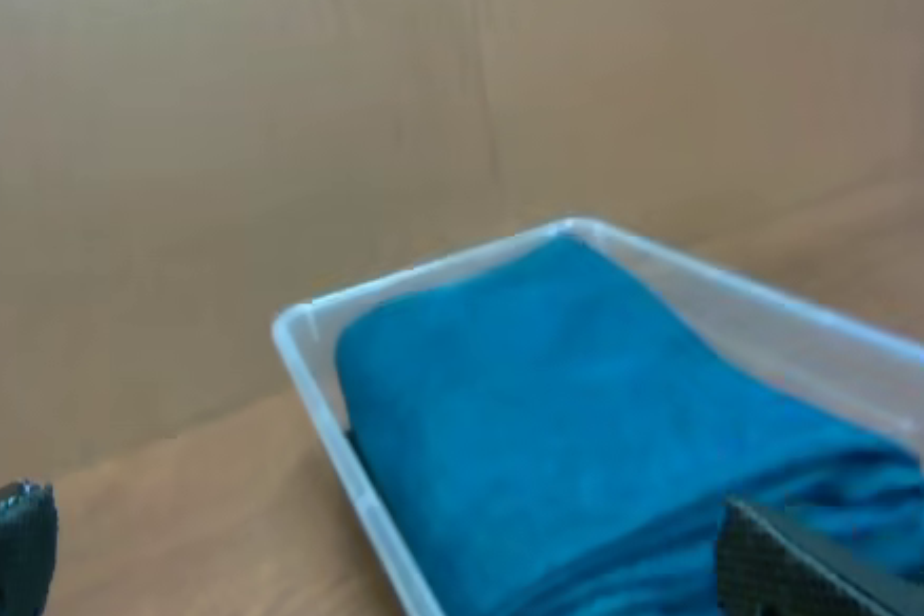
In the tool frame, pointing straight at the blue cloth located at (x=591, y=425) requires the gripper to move down.
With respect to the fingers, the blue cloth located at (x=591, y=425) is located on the right.
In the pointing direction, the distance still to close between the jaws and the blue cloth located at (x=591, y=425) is 7.9 inches.
